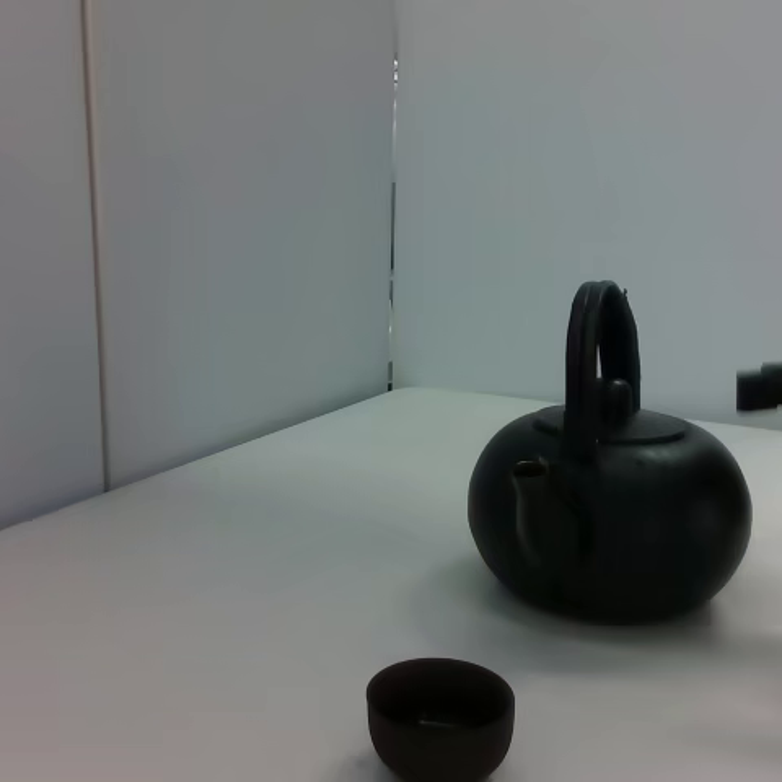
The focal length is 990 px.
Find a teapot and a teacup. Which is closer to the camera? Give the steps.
Teapot: at (611, 518), depth: about 42.8 cm
Teacup: at (440, 714), depth: about 35.9 cm
Comparison: 35.9 < 42.8
Closer to the camera: teacup
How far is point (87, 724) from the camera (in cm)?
38.1
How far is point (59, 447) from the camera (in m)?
0.627
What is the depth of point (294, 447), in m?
0.787
